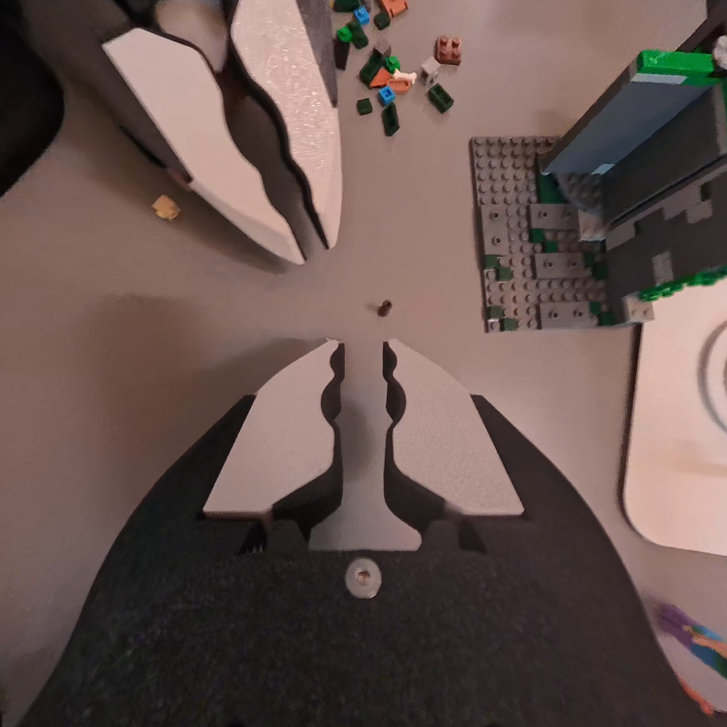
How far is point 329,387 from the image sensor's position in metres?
0.098

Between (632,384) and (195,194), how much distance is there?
0.300 metres

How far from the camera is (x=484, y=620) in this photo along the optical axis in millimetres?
45

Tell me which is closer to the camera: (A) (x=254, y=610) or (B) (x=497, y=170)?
(A) (x=254, y=610)

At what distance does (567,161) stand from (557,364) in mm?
122

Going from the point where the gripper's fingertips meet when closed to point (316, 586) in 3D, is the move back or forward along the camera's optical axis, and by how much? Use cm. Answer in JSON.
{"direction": "back", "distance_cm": 9.6}

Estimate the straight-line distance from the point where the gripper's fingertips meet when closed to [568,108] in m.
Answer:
0.224

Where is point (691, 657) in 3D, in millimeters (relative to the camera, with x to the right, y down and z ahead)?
(203, 182, 189)

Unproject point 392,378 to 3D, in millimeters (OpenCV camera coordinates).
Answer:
(10, 5, 102)

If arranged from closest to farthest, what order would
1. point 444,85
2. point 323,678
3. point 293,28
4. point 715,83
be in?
point 323,678 → point 293,28 → point 715,83 → point 444,85

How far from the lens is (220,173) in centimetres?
12.1

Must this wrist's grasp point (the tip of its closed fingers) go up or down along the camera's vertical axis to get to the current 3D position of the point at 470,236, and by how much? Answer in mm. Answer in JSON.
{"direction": "up", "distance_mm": 73}

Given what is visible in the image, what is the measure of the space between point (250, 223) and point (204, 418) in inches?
4.38

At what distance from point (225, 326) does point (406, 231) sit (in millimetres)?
126

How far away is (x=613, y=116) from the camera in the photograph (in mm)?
152

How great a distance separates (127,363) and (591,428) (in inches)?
11.21

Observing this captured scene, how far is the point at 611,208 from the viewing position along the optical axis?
189 millimetres

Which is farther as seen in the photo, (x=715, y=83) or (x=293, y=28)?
(x=715, y=83)

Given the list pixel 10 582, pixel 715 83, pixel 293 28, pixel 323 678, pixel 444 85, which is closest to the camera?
pixel 323 678

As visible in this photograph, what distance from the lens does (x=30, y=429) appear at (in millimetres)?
169

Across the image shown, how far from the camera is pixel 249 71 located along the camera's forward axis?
11.1 cm

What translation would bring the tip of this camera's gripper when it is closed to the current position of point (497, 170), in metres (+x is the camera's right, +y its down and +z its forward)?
(0.087, -0.116, 0.053)

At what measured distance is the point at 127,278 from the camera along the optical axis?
0.179 metres

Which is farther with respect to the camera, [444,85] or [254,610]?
[444,85]

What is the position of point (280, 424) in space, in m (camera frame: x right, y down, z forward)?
(-0.023, 0.017, 0.084)

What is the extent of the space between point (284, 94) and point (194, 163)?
4.4cm

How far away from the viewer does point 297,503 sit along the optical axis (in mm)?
66
